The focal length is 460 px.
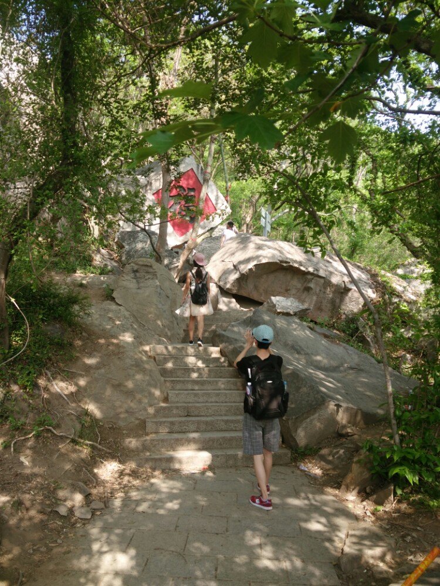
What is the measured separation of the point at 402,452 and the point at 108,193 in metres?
4.26

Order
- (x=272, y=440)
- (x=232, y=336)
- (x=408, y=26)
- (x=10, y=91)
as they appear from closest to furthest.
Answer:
1. (x=408, y=26)
2. (x=272, y=440)
3. (x=10, y=91)
4. (x=232, y=336)

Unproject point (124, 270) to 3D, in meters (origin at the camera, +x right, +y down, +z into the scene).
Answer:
(-1.93, -0.46, 9.29)

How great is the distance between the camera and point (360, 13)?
9.99 ft

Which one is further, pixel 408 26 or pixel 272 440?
pixel 272 440

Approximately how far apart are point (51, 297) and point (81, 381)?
1.30 meters

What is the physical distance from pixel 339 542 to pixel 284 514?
2.13ft

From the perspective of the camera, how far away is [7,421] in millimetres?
4914

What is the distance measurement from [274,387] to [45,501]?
241 centimetres

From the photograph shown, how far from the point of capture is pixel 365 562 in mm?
3492

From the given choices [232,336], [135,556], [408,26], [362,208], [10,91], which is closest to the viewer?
[408,26]

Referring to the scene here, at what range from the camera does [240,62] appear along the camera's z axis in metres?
7.42

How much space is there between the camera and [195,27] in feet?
19.4

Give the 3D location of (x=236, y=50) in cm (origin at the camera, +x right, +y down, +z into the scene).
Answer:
(25, -371, 701)

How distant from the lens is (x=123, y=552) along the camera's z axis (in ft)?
12.1

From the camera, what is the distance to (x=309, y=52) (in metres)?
1.77

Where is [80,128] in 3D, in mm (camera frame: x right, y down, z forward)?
(-1797, -2113, 5883)

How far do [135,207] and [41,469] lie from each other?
326 cm

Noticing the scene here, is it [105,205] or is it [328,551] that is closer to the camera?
[328,551]

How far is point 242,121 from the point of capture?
1.18m

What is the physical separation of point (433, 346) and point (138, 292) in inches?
203

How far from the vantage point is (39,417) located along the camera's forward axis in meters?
5.09

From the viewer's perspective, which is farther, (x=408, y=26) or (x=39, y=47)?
(x=39, y=47)
